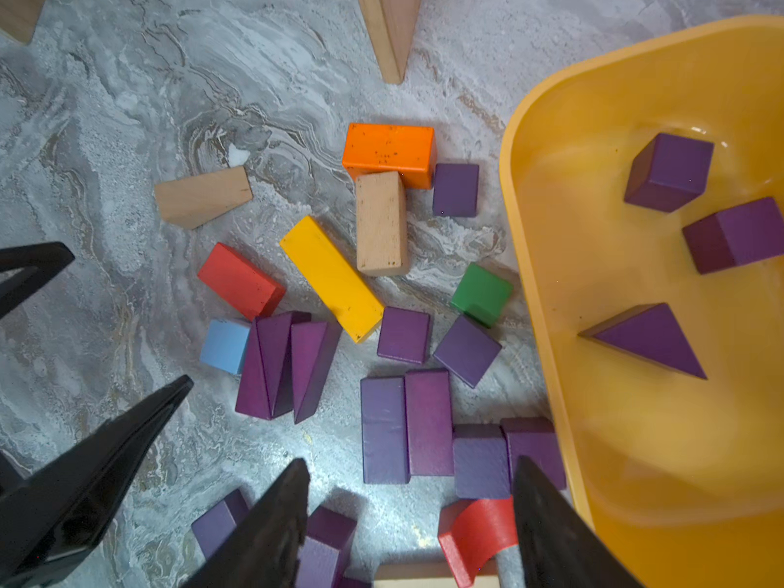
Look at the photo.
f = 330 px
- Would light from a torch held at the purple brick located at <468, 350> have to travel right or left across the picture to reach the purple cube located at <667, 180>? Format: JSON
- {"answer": "right"}
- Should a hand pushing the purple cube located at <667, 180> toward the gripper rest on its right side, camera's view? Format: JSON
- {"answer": "yes"}
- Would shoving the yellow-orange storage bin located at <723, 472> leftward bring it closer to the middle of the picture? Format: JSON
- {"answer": "yes"}
